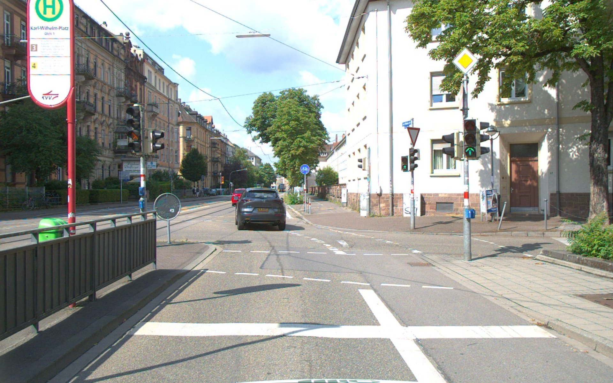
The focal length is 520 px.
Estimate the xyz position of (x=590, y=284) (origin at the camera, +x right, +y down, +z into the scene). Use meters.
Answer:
(4.47, 1.47, 8.24)

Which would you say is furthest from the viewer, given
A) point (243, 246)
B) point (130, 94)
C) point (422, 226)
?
point (130, 94)

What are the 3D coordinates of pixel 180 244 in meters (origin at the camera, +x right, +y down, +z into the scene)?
(-3.40, 1.39, 13.36)

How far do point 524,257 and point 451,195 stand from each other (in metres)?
12.1

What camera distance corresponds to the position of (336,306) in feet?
23.1

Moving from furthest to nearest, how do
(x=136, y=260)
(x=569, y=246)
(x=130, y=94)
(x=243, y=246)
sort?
(x=130, y=94), (x=243, y=246), (x=569, y=246), (x=136, y=260)

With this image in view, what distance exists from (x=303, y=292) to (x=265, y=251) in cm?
493

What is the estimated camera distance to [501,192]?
23075mm

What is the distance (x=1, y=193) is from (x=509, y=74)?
29559mm

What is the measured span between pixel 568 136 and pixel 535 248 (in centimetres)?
1061

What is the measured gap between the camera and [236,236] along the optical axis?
1640 cm

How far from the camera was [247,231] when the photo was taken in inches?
732

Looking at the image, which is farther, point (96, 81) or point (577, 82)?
point (96, 81)

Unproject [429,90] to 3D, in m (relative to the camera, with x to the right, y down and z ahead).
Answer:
(5.53, -4.38, 24.23)

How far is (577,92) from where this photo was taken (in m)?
21.6

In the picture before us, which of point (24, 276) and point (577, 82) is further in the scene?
point (577, 82)

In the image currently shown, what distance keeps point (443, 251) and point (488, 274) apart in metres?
3.51

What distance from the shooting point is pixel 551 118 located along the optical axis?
72.6 feet

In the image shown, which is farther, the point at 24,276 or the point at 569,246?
the point at 569,246

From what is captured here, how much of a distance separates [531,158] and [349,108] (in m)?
14.1

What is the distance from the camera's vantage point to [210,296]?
742cm

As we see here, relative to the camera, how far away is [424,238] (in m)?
15.9

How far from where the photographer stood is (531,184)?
76.1 ft
